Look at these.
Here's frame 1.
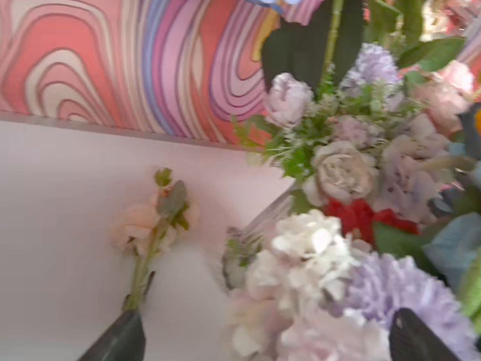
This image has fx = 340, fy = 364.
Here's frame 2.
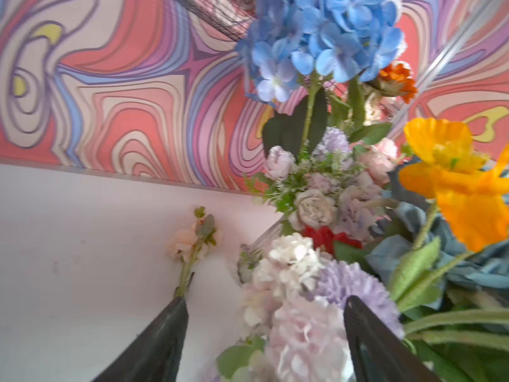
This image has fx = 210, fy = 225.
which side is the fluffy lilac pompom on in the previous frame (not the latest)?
right
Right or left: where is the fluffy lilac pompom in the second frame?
right
